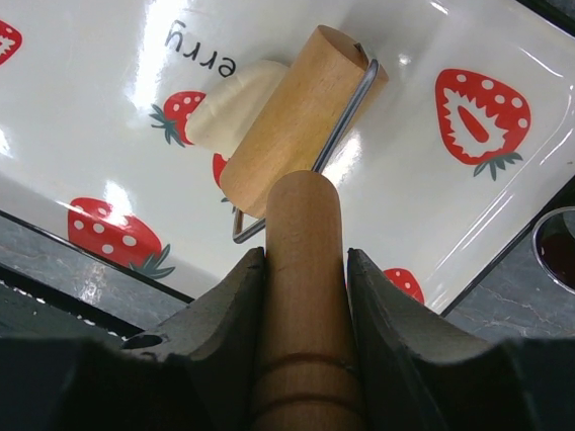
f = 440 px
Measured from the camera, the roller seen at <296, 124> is 20 cm away.
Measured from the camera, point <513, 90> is 22 cm away.
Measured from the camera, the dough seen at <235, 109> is 24 cm away.
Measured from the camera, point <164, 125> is 26 cm away.
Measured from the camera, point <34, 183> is 30 cm away.
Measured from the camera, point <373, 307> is 9 cm away.
